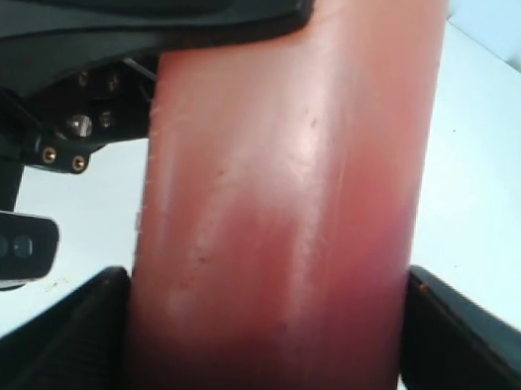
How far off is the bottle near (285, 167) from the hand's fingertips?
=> 48mm
